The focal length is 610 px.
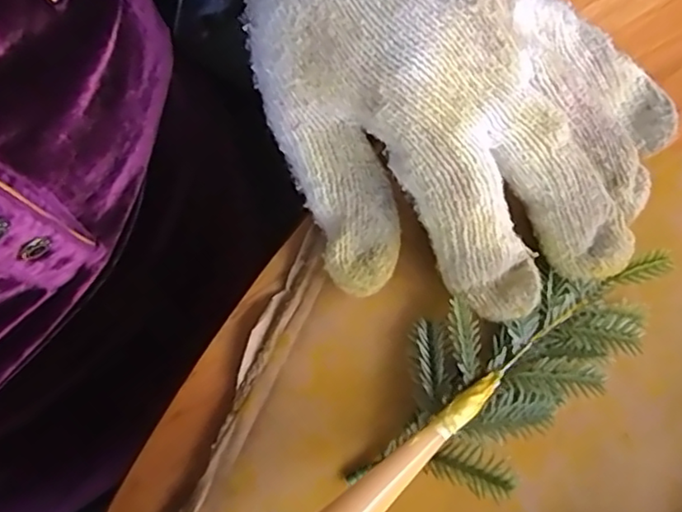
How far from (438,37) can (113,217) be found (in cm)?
15.4

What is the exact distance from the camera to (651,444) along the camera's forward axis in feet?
0.634

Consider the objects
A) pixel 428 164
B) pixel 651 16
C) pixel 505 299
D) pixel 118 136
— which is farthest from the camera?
pixel 651 16

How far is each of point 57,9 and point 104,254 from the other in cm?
9.4

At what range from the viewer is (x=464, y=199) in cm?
17.7

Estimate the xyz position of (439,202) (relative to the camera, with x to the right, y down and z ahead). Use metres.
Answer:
(0.029, -0.016, 0.180)

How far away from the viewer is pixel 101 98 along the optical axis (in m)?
0.220

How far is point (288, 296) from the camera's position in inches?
8.48

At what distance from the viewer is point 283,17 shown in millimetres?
185

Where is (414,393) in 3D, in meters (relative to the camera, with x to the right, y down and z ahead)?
(0.023, 0.044, 0.193)

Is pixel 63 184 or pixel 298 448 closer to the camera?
pixel 298 448

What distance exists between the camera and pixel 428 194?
0.591 feet

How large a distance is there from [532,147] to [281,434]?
4.64 inches

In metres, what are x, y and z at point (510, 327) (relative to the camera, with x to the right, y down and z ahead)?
(0.056, 0.024, 0.200)

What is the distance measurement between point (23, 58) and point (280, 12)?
3.19 inches

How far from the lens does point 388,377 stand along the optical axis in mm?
201

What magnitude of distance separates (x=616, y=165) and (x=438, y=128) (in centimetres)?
7.4

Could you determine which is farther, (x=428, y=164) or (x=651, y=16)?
(x=651, y=16)

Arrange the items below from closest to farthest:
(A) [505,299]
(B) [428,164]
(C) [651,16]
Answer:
(B) [428,164] < (A) [505,299] < (C) [651,16]

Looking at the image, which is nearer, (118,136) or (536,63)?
(536,63)

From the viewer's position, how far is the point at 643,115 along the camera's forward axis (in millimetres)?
227

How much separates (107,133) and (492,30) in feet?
0.462

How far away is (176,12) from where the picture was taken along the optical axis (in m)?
0.231
